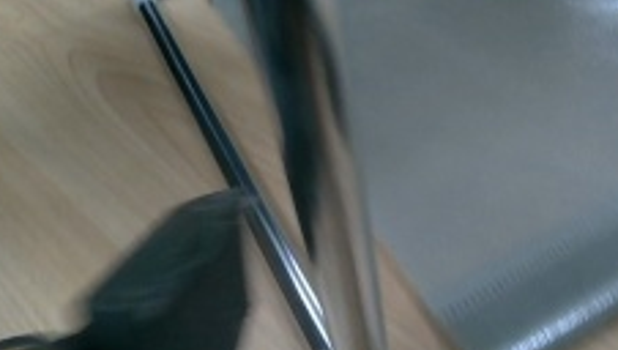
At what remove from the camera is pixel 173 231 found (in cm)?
8.1

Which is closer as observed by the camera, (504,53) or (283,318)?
(283,318)

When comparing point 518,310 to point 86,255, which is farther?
point 86,255

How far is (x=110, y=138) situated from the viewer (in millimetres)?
245

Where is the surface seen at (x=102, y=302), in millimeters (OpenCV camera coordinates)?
(-21, 13, 65)

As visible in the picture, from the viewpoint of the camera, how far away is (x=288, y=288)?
6.92 inches

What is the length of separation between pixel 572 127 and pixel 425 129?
2.08 inches

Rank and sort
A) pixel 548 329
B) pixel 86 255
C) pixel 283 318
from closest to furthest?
pixel 548 329 < pixel 283 318 < pixel 86 255

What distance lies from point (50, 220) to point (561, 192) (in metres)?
0.173

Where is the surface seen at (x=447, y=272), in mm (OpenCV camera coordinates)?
(40, 28, 169)

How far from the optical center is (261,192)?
0.685 ft

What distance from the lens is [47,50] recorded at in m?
0.303

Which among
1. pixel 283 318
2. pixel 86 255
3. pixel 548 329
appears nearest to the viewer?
pixel 548 329

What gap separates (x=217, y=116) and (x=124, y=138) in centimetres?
3.6

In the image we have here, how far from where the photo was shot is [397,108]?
0.226 meters

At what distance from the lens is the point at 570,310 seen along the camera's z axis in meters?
0.152

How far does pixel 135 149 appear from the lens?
0.781ft

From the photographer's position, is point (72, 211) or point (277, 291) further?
point (72, 211)

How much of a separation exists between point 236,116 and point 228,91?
0.70 inches

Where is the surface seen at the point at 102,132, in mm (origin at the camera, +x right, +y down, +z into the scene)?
(-79, -16, 249)

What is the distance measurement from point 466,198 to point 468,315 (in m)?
0.043

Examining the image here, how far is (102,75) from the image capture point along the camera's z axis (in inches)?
11.01

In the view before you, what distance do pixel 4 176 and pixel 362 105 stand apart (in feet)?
0.446
